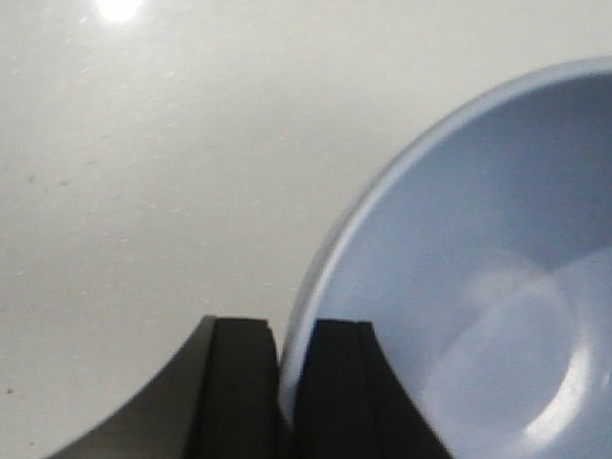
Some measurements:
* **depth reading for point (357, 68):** 24.9 centimetres
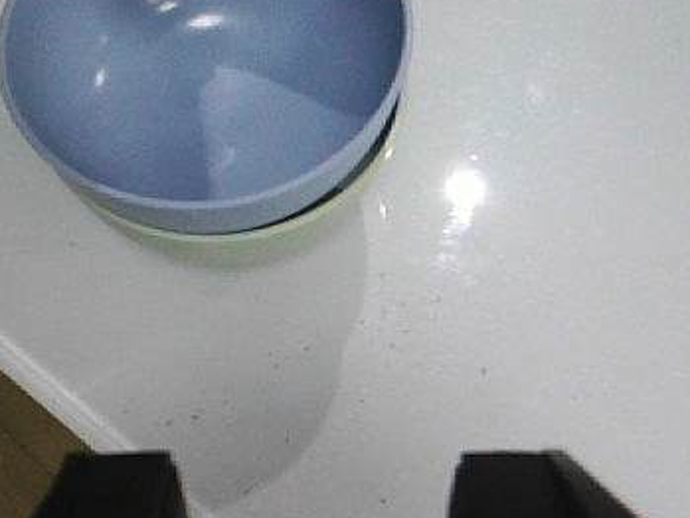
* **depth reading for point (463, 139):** 40.9 centimetres
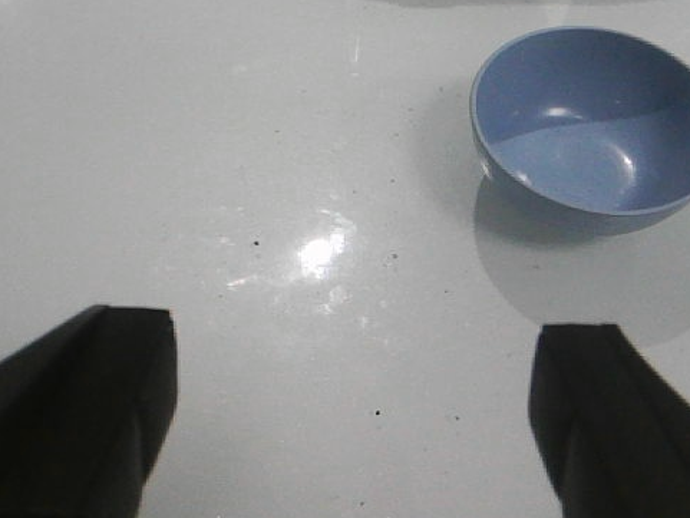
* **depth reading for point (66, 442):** 8.3 centimetres
